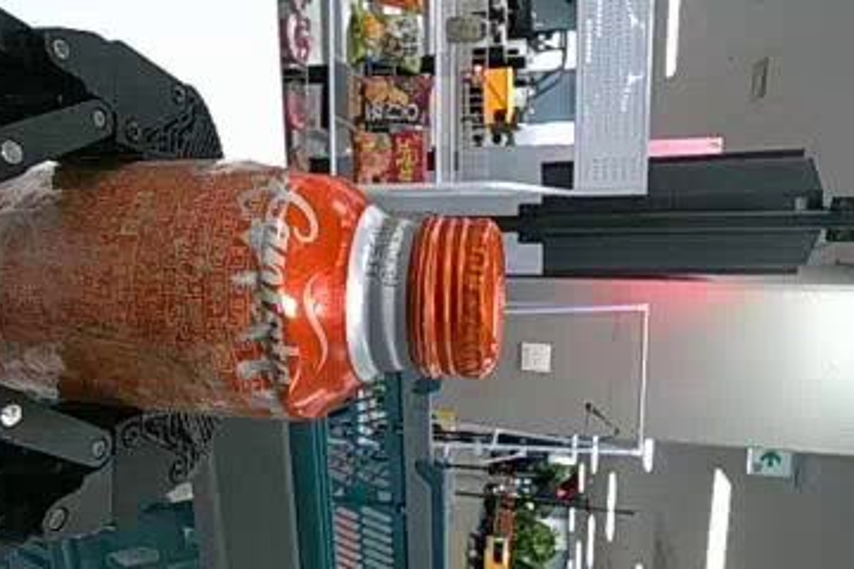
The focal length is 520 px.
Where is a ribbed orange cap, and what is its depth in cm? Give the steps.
Pixel: (456, 266)
Edge pixels: (456, 219), (456, 375)
Size in the image = 375 - 219 = 156 px
True size ≈ 3.9 cm
Distance from the camera = focal length · true size / size in the image = 520 · 3.9 / 156 = 13.0 cm
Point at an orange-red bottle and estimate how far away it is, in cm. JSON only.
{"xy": [207, 288], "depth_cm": 11.5}
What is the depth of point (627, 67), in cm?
135.9
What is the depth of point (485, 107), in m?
7.368
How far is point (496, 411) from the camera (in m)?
2.350
